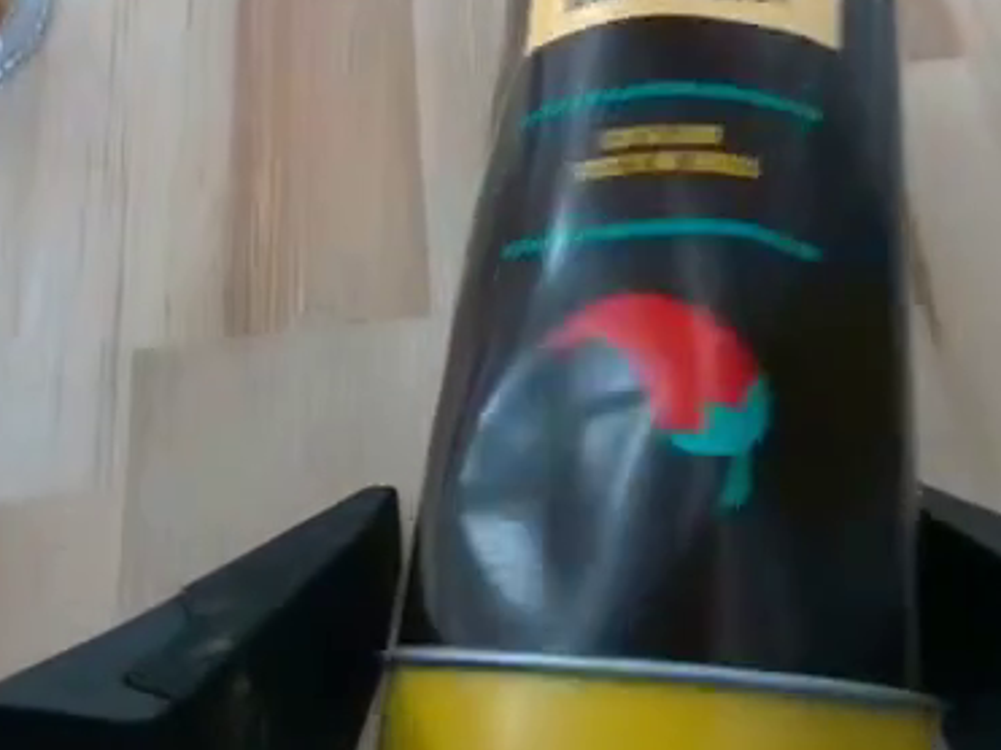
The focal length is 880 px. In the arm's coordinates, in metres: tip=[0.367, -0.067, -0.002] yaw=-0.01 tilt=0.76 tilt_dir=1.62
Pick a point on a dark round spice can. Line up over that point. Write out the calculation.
Dark round spice can: pixel (654, 681)
Spot straight below the gripper: (628, 518)
Offset right in the image: about -0.001 m
Offset up in the image: about -0.022 m
Image right, in the arm's axes = (cos(yaw), sin(yaw)) = (cos(-0.01), sin(-0.01)) = (1.000, -0.010)
Image up, in the arm's axes = (-sin(yaw), cos(yaw)) = (0.010, 1.000)
Move = offset right * image right + offset up * image up = -0.001 * (1.000, -0.010) + (-0.022) * (0.010, 1.000) = (-0.001, -0.022) m
New position = tip + move = (0.367, -0.067) + (-0.001, -0.022) = (0.366, -0.089) m
Length of the move = sqrt((-0.001)^2 + (-0.022)^2) = 0.022 m
Lined up before moving (within 0.02 m)? 0.022 >= 0.02, so no
